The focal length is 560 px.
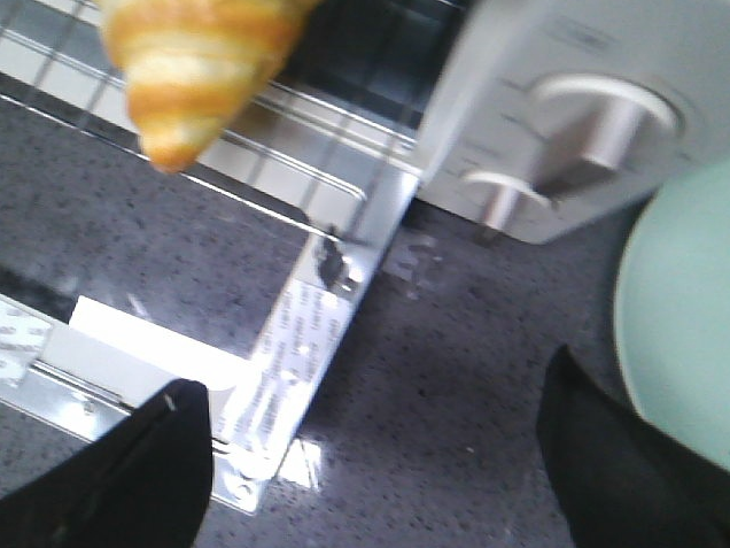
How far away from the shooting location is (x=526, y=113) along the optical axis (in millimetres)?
153

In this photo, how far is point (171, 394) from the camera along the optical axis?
10.4cm

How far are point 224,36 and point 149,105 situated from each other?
0.035m

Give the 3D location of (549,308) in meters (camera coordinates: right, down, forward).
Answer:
(0.095, 0.018, 0.295)

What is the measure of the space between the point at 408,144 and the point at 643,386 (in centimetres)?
16.3

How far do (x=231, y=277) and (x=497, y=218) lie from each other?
0.145 meters

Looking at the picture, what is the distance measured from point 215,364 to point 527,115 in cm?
18.8

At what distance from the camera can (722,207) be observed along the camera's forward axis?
0.988 ft

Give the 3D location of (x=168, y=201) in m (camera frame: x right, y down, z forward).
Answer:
(-0.102, -0.037, 0.292)

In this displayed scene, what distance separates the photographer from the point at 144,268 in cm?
28.5

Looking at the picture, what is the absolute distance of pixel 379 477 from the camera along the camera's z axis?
0.914 ft

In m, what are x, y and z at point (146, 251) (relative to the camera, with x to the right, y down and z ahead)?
(-0.111, -0.012, 0.287)

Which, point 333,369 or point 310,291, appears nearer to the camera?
point 310,291

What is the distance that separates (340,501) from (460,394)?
0.256ft

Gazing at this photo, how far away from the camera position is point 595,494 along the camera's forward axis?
3.66 inches

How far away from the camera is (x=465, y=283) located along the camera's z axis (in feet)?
0.967

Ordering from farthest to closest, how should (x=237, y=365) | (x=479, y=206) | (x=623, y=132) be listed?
(x=237, y=365)
(x=479, y=206)
(x=623, y=132)

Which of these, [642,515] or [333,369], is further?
[333,369]

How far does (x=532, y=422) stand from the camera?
286 mm

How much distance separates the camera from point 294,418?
24.2 cm

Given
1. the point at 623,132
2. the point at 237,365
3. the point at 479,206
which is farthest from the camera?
the point at 237,365

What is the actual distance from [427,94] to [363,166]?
0.046 metres

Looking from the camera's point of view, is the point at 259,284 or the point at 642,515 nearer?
the point at 642,515
